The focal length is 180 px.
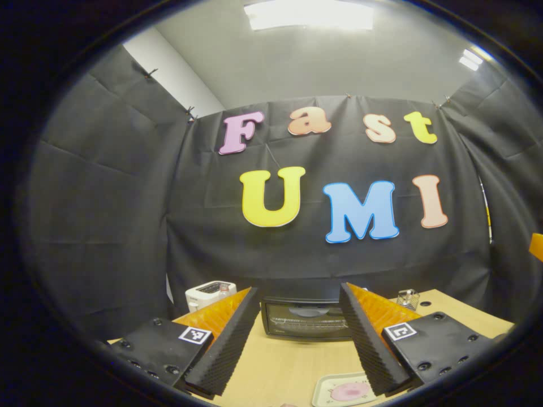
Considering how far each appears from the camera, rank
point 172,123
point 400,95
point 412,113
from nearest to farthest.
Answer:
point 412,113
point 172,123
point 400,95

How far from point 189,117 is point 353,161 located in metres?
1.46

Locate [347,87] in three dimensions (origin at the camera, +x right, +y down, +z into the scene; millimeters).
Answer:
(945, -1789, 1808)

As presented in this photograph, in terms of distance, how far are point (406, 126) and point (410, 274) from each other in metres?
1.07

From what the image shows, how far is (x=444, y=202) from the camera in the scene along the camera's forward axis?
66.1 centimetres

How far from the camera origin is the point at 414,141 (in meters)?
0.82

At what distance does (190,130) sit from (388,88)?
2400 mm

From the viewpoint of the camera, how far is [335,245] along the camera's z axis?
0.80 m

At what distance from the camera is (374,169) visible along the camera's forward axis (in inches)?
33.48

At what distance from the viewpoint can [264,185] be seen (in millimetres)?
980

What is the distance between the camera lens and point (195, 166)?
45.65 inches

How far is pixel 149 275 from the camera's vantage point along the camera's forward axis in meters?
0.78

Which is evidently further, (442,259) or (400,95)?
(400,95)

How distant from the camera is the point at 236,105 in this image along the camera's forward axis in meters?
2.65

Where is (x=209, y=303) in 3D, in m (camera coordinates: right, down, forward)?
(-0.243, 0.413, 0.549)

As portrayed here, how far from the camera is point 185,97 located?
1.79m

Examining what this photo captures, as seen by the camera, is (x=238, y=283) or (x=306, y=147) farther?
(x=306, y=147)

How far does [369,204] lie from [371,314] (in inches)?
32.98

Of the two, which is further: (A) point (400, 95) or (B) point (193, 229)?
(A) point (400, 95)

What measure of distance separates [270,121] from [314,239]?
94.8 centimetres

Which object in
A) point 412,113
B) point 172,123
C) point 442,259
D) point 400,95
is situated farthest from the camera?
point 400,95

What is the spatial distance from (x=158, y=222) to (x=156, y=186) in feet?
0.82

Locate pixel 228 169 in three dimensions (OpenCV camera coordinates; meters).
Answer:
(-0.273, -0.237, 1.093)
